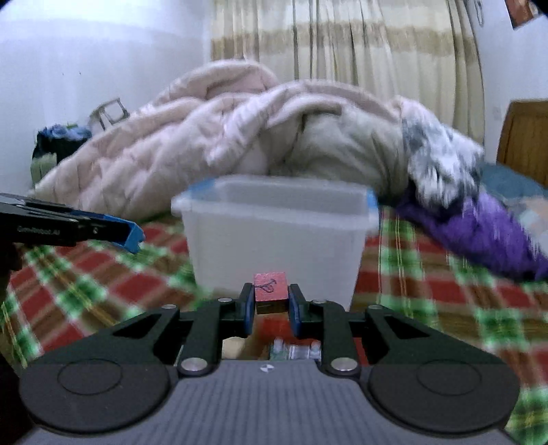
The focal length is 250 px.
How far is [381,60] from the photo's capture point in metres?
1.58

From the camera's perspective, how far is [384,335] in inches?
2.59

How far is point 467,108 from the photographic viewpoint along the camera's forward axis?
1.45 metres

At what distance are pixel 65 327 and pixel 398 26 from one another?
2.58 m

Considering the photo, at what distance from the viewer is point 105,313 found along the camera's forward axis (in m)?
0.32

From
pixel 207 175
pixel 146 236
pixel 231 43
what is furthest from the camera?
pixel 231 43

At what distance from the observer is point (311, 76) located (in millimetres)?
1868

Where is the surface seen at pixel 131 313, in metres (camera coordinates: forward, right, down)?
(0.321, -0.202, 0.125)

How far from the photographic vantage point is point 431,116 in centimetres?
81.8

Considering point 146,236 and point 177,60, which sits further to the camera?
point 177,60

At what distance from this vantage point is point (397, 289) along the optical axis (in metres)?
0.36

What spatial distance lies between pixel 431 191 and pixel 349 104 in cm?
38.4

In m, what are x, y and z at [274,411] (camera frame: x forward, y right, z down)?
(0.041, 0.001, 0.036)

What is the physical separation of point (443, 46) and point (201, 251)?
2.38 meters

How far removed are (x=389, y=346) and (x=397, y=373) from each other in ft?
0.04

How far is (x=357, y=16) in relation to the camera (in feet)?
4.94

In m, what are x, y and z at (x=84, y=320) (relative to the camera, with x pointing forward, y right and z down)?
(0.297, -0.284, 0.142)

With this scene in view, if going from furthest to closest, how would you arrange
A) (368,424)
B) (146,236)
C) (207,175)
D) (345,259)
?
(207,175)
(146,236)
(345,259)
(368,424)

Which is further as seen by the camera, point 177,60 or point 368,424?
point 177,60

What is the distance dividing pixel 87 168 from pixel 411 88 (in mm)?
2169

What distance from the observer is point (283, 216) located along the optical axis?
11.03 inches

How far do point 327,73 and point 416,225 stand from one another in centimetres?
177.5

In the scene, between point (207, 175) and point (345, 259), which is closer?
point (345, 259)
